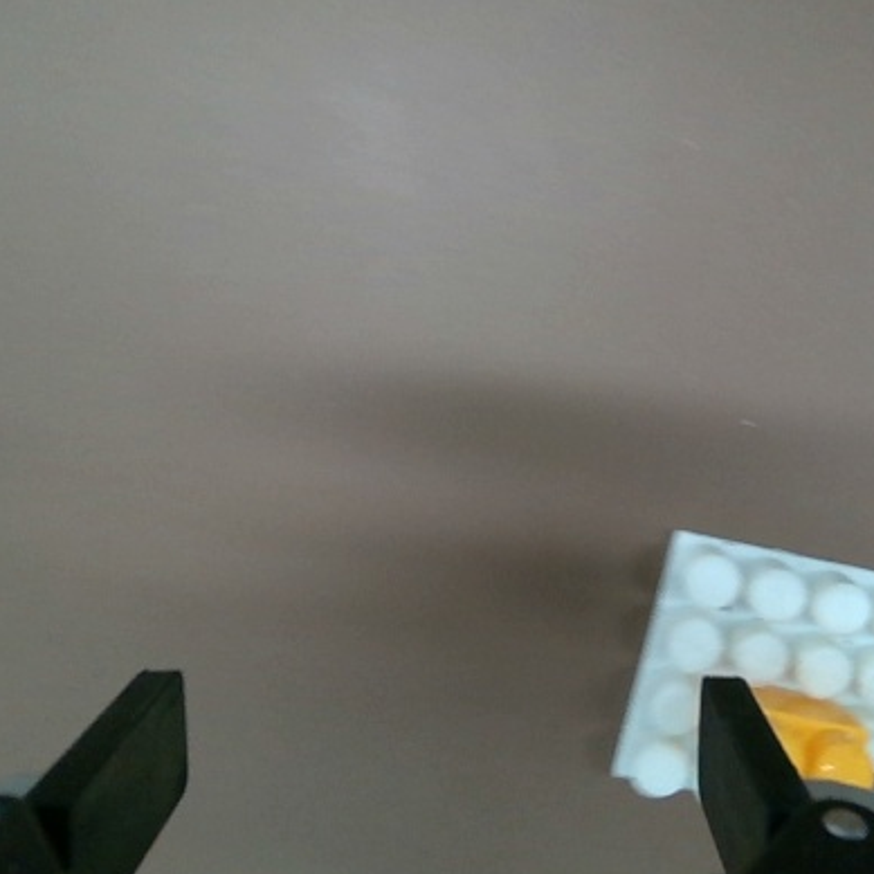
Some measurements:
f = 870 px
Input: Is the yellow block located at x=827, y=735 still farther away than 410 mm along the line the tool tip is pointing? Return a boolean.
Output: false
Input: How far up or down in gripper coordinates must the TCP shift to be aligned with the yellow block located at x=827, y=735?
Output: 120 mm down
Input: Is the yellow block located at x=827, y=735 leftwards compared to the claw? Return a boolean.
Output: false
